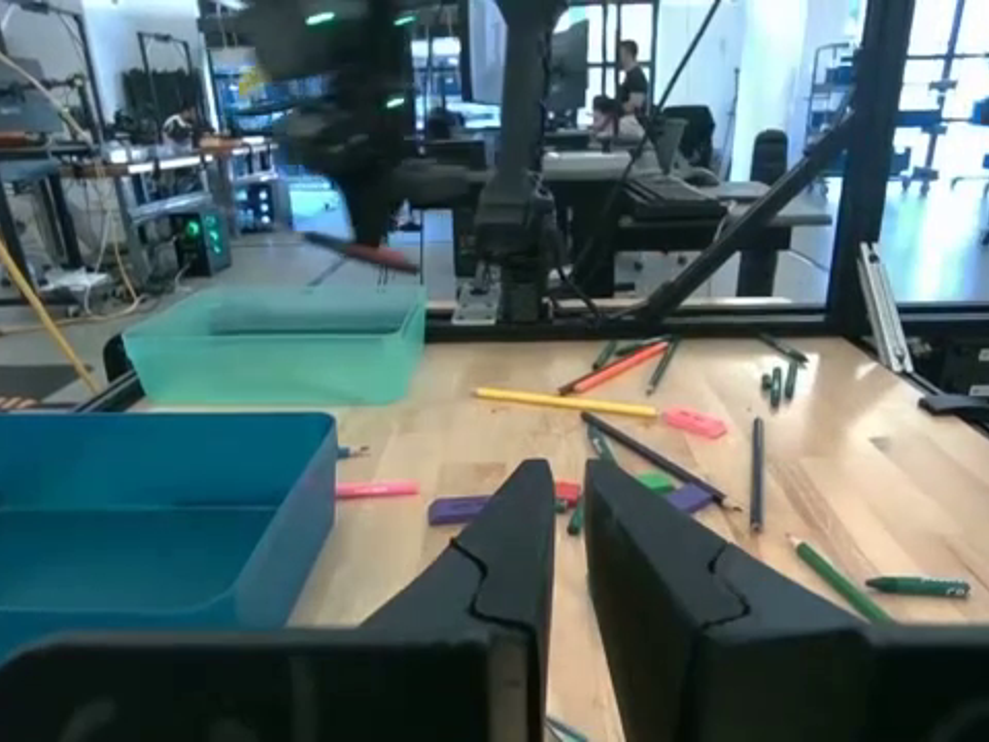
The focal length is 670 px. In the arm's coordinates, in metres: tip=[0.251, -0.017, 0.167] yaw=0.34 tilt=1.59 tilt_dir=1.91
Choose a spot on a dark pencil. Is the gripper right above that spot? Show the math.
Dark pencil: at (606, 429)
Where the gripper would land: below the picture
Gap right in the picture ≈ 0.065 m
Gap up in the picture ≈ 0.397 m
Picture right, in the arm's axes = (cos(yaw), sin(yaw)) = (cos(0.34), sin(0.34)) = (0.943, 0.333)
Picture up, in the arm's axes = (-sin(yaw), cos(yaw)) = (-0.333, 0.943)
Move = gap right * picture right + gap up * picture up = 0.065 * (0.943, 0.333) + 0.397 * (-0.333, 0.943) = (-0.071, 0.396) m
Target = tip + move = (0.251, -0.017) + (-0.071, 0.396) = (0.180, 0.379) m
Length of the move = sqrt((-0.071)^2 + 0.396^2) = 0.402 m
Lined up (within 0.02 m)? 0.402 >= 0.02, so no
